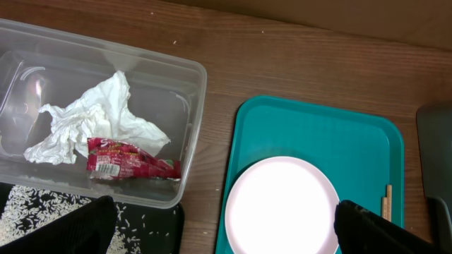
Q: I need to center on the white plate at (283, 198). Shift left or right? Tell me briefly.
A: right
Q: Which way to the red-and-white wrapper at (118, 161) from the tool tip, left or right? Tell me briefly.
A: Left, no doubt.
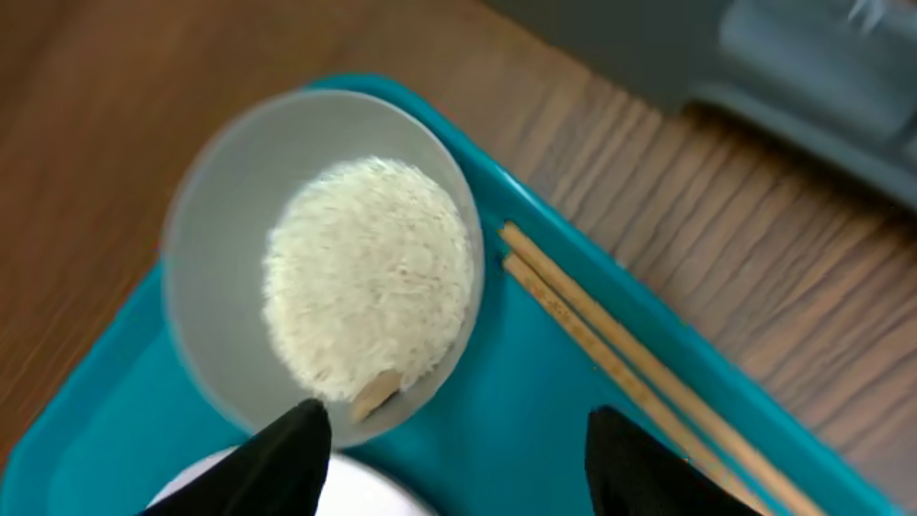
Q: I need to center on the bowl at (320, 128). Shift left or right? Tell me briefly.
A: left
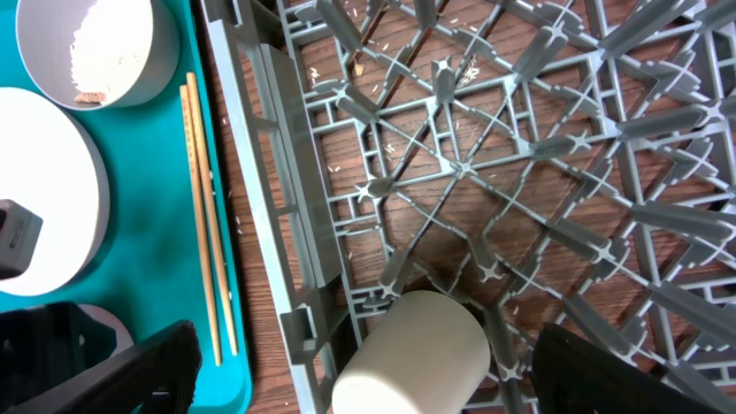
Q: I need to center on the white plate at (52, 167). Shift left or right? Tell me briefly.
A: left
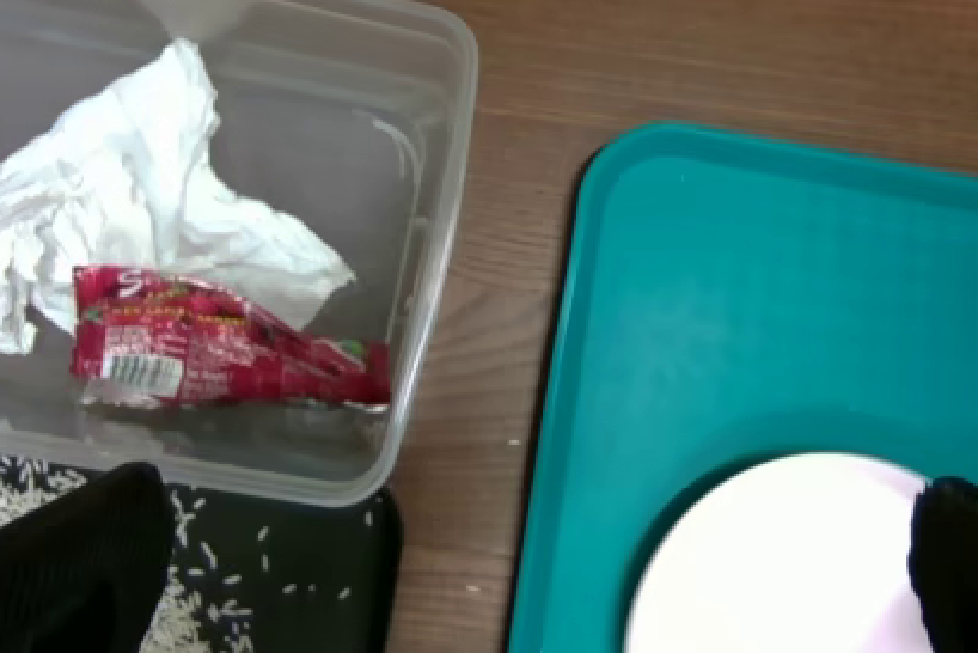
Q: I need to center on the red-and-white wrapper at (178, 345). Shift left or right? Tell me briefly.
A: left
